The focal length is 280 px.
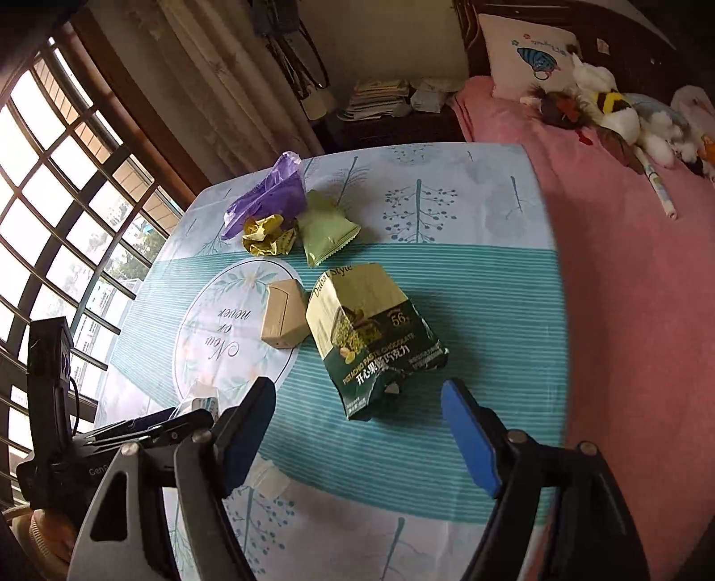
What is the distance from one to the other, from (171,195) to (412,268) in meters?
0.895

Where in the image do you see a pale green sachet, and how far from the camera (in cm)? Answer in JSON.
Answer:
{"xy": [324, 230], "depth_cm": 28.0}

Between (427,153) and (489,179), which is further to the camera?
(427,153)

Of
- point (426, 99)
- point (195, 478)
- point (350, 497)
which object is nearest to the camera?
point (195, 478)

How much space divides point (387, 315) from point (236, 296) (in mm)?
208

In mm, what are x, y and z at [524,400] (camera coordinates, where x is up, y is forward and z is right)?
(-67, 163, 120)

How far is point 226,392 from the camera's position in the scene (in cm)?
24.5

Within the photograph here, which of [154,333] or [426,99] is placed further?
[426,99]

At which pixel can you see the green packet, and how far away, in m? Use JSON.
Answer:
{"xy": [371, 331], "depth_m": 0.175}

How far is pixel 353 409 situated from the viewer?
172 millimetres

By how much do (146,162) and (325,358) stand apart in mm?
907

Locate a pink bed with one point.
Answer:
(635,268)

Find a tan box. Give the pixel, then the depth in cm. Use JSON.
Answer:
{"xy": [284, 320], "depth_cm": 23.3}

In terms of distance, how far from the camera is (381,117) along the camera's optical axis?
81.4 cm

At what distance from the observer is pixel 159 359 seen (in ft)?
1.005

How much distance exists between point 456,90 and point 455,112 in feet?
0.489

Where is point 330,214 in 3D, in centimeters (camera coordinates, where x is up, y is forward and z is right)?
(10.4, 29.1, -3.2)

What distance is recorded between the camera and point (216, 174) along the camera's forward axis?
0.779 meters

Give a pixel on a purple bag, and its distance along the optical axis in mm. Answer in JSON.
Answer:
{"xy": [268, 197], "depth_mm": 274}

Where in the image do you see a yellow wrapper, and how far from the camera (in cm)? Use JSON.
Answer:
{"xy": [266, 235], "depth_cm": 28.8}

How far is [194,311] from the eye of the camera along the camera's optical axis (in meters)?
0.323

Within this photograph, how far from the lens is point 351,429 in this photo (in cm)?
19.4

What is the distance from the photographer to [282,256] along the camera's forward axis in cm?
31.3
